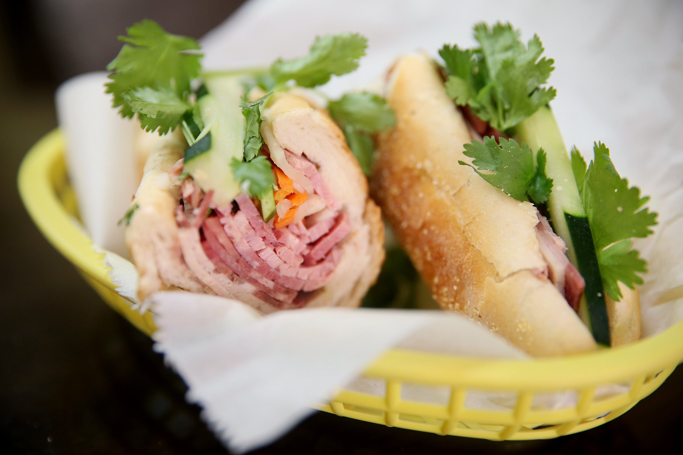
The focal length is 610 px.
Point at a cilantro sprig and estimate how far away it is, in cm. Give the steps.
Location: (613, 219)
Edges: (595, 144), (632, 288)
Size in the image = √((632 − 595)² + (288 − 144)²) = 149 px
Physical size ≈ 4.8 cm
Depth = focal length × physical size ÷ size in the image = 610 × 4.8 ÷ 149 = 19.7 cm
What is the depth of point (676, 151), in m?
0.252
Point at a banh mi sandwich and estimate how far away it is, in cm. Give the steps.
Location: (509, 201)
Edges: (416, 57), (599, 343)
Size in the image = √((599 − 416)² + (343 − 57)²) = 340 px
Physical size ≈ 12.2 cm
Depth = focal length × physical size ÷ size in the image = 610 × 12.2 ÷ 340 = 21.9 cm
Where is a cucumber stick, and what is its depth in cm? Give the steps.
Location: (569, 216)
Edges: (539, 110), (608, 345)
Size in the image = √((608 − 539)² + (345 − 110)²) = 245 px
Physical size ≈ 8.3 cm
Depth = focal length × physical size ÷ size in the image = 610 × 8.3 ÷ 245 = 20.7 cm
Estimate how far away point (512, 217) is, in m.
0.210
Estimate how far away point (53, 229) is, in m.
0.225
